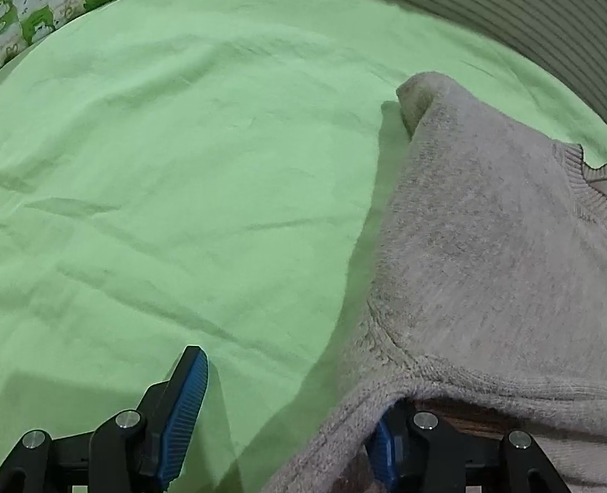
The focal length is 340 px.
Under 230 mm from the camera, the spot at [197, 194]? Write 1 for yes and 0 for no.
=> 1
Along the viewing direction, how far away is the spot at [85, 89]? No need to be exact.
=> 160 mm
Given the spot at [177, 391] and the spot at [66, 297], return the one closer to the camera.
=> the spot at [177, 391]
